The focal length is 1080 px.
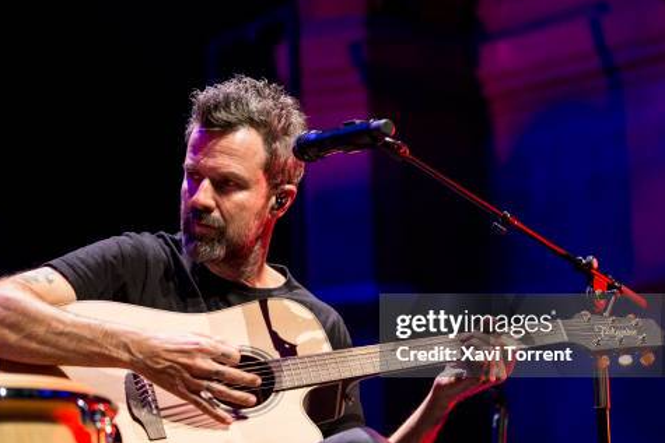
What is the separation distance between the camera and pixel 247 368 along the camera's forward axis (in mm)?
3017

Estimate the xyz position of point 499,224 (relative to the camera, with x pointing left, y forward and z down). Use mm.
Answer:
(-442, 2875, 8)

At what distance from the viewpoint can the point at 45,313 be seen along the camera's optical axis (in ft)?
9.05

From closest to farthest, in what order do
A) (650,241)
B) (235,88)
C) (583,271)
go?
(583,271) → (235,88) → (650,241)

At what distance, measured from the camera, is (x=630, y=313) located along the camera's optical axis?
309 cm

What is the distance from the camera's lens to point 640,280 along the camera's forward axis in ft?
16.2

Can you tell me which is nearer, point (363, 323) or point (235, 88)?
point (235, 88)

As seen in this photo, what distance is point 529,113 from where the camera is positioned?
215 inches

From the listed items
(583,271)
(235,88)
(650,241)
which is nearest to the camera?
(583,271)

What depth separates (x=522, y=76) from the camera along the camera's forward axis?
17.7 feet

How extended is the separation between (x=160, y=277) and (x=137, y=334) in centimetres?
40

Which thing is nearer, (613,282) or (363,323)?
(613,282)

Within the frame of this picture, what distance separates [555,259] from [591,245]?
26 cm

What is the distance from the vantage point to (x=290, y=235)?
17.1ft

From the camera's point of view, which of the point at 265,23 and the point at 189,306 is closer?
the point at 189,306

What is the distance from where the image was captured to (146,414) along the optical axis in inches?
110

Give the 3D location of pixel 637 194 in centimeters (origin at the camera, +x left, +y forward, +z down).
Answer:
(-141, 504, -12)

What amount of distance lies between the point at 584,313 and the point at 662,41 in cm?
232

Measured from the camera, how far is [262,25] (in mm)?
5295

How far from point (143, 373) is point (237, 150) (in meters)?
0.88

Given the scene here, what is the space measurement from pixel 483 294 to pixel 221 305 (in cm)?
218

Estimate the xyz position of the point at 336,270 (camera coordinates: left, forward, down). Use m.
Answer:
(-0.02, 5.17, 0.24)

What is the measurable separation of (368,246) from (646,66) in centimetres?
154
